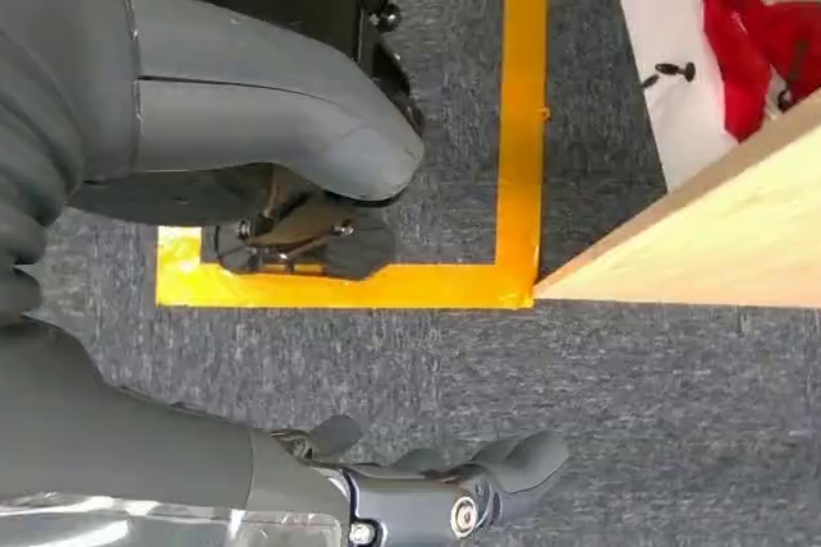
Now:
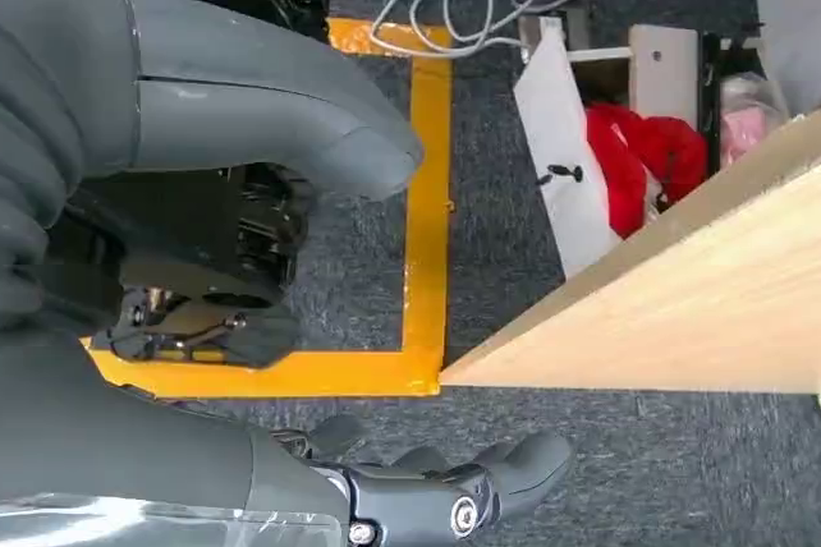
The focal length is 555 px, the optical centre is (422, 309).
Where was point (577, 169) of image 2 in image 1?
[688, 66]
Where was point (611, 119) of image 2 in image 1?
[732, 7]
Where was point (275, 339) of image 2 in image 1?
[371, 252]
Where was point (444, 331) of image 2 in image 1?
[538, 244]
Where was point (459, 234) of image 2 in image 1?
[555, 144]
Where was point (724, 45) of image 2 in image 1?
out of view
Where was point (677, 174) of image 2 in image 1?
[805, 68]
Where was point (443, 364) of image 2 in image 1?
[537, 278]
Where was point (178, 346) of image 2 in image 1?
[281, 259]
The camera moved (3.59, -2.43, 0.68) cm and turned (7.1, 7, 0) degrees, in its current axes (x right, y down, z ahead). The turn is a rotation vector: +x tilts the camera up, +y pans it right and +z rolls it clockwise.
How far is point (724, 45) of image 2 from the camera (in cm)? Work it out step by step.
In image 1: out of view, so can't triangulate
Depth ≈ 81.3 cm
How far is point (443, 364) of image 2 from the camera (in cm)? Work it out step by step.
In image 1: (537, 278)
Lens distortion: small
Without the rotation = (537, 278) rotated by (-7.1, -7, 0) degrees = (468, 347)
Parallax in x = 468 − 443 = 25 px
Pixels from centre = 468 − 422 = 46 px
Depth = (focal length × move right − pixels from centre × move ahead) / parallax = (555 × 3.59 − 46 × 0.68) / 25 = (1992.45 − 31.28) / 25 = 1961.17 / 25 = 78.4 cm
